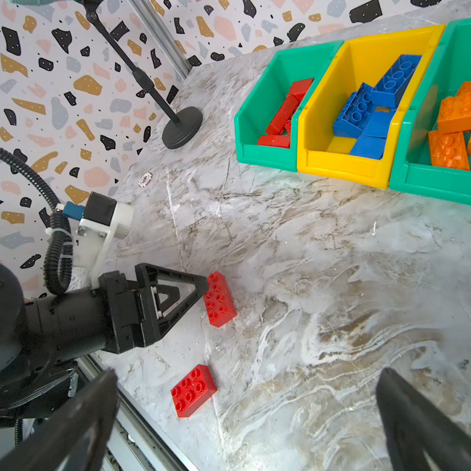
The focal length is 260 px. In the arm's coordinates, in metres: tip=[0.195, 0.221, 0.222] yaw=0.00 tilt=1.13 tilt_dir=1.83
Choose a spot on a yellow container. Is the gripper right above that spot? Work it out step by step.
Yellow container: at (367, 56)
Going straight down, the gripper lands at: (354, 412)
Error right in the image: about 0.111 m
Error up in the image: about 0.382 m
Image right, in the arm's axes = (cos(yaw), sin(yaw)) = (cos(0.00), sin(0.00)) = (1.000, 0.000)
Image up, in the arm's axes = (-sin(yaw), cos(yaw)) = (0.000, 1.000)
Move = error right * image right + error up * image up = 0.111 * (1.000, 0.000) + 0.382 * (0.000, 1.000) = (0.111, 0.382) m
Target = tip + move = (0.195, 0.221) + (0.111, 0.382) = (0.306, 0.603) m
Distance to move = sqrt(0.111^2 + 0.382^2) = 0.398 m
Lined up (within 0.02 m)? 0.398 >= 0.02, so no
